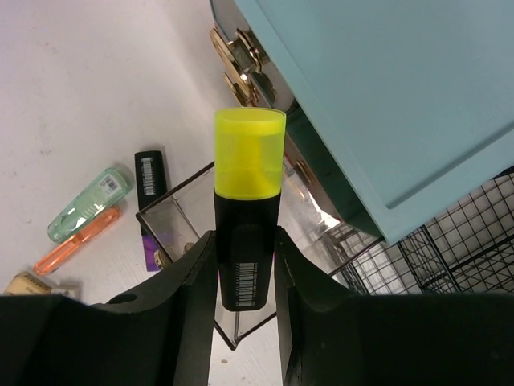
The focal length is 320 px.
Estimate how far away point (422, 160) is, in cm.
14.4
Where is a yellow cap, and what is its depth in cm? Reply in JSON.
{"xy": [249, 134], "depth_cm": 11.3}
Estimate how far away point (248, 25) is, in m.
0.139
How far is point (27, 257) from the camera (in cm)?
28.5
